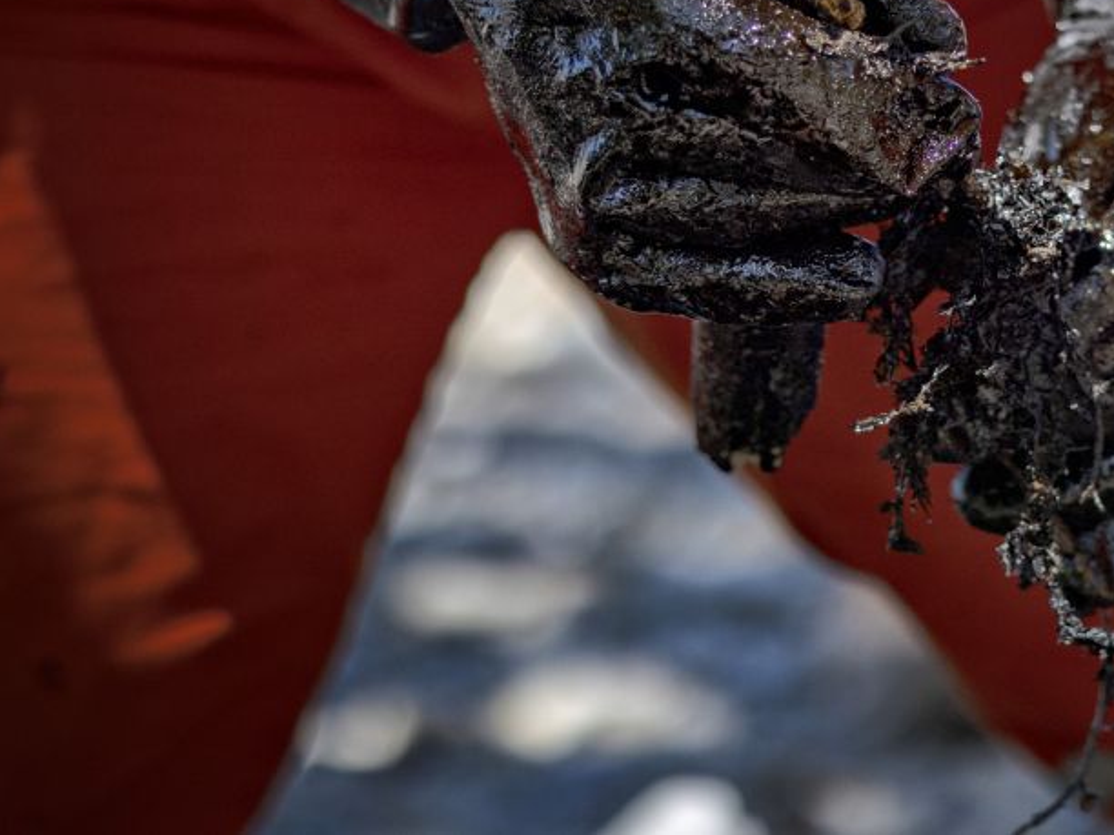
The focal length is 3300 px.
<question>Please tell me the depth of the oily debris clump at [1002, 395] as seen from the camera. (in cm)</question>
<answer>93.8 cm</answer>
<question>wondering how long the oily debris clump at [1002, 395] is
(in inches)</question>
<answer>7.2 in</answer>
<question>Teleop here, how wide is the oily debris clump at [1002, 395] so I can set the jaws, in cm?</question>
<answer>6.5 cm</answer>
